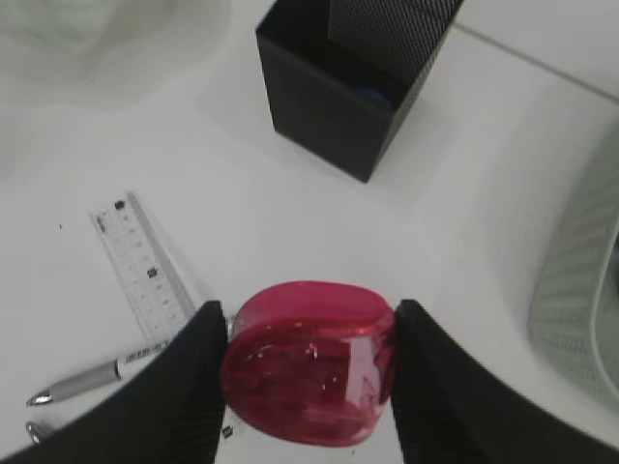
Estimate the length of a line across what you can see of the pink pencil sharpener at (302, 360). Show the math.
Physical span ≈ 3.6 cm
Opposite edges: (228, 348), (392, 375)
Span in the image = √((392 − 228)² + (375 − 348)²) = 166 px
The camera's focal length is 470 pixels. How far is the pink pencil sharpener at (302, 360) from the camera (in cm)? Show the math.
Distance = focal length × physical span / span in the image = 470 × 3.6 / 166 = 10.2 cm
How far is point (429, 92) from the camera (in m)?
0.321
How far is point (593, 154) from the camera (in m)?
0.311
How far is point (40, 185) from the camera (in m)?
0.308
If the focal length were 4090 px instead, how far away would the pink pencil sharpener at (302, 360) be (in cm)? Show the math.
Distance = focal length × physical span / span in the image = 4090 × 3.6 / 166 = 88.7 cm
